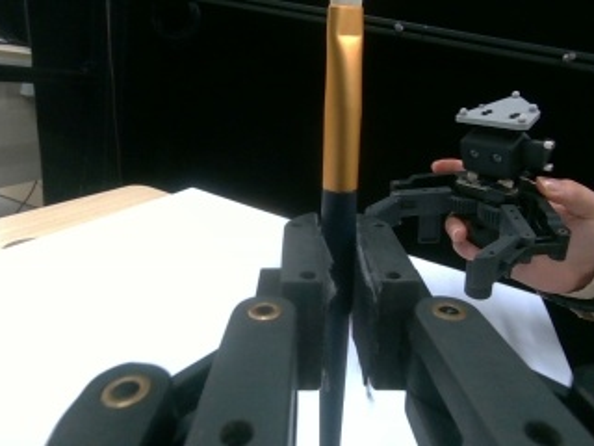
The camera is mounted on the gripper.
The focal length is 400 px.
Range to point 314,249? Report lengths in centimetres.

The camera sees point 314,249 at a depth of 8.8 centimetres.

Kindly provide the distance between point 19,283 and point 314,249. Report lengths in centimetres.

Straight-line distance, point 19,283 to point 314,249: 32.8 centimetres.

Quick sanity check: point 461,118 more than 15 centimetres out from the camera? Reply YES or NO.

YES

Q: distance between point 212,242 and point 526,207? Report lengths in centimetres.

Straight-line distance, point 212,242 to point 526,207: 31.3 centimetres.

